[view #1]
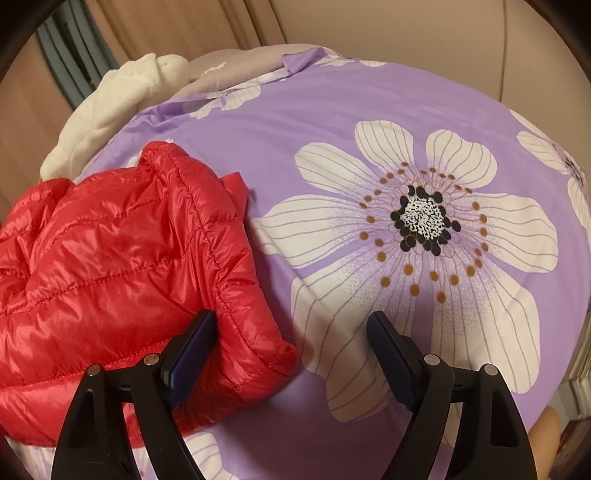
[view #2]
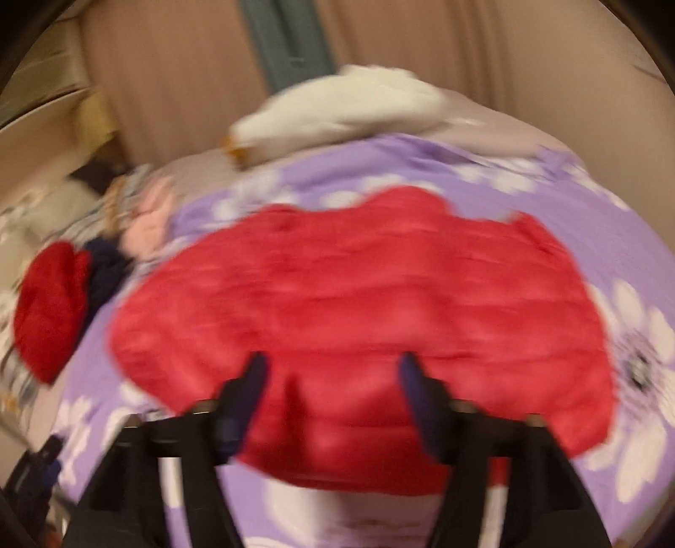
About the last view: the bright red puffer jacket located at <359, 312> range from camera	5.3 inches
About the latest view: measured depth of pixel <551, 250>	6.8 inches
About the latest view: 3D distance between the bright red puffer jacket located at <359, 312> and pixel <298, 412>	2.4 inches
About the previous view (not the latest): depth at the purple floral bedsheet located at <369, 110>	7.8 inches
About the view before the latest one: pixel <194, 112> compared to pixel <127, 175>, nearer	Pixel <127, 175>
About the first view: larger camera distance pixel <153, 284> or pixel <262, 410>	Pixel <153, 284>
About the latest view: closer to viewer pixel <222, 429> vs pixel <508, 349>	Pixel <222, 429>
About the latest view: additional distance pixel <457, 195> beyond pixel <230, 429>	11.5 inches
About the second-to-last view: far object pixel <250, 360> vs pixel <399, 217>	Pixel <399, 217>
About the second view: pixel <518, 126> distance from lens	16.8 inches
